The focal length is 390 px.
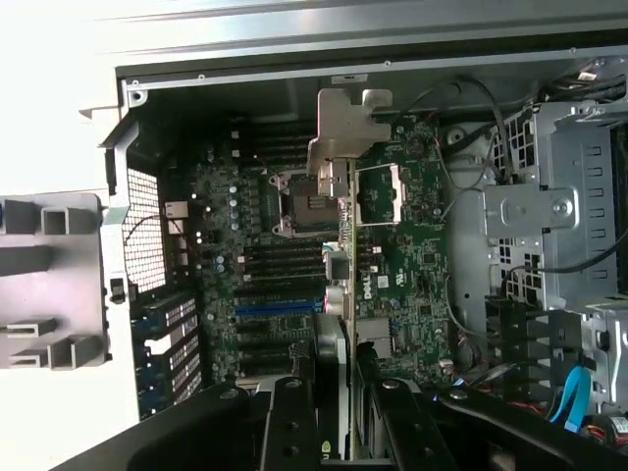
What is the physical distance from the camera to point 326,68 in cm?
28.5

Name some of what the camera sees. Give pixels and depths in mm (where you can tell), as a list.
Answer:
- motherboard [246,254]: 424 mm
- gpu [344,205]
- CPU socket [303,201]: 432 mm

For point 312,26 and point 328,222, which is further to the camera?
point 328,222

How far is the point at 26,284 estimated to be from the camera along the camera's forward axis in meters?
0.454

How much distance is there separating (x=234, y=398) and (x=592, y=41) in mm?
355

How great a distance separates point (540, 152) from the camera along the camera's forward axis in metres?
0.354

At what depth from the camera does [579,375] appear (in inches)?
12.91

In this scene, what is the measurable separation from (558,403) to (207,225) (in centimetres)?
39.4

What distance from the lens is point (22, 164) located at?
0.457 meters

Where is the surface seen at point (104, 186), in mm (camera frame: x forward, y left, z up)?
(305, 166, 42)

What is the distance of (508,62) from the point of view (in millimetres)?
287

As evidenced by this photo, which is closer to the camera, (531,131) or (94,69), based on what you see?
(94,69)

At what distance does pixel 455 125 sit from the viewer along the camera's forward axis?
446 millimetres

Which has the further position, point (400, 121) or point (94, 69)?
point (400, 121)

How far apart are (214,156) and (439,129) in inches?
10.09

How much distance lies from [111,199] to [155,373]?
150 mm

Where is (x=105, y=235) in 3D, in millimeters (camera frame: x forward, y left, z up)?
(288, 155, 4)

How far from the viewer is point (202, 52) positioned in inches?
11.24
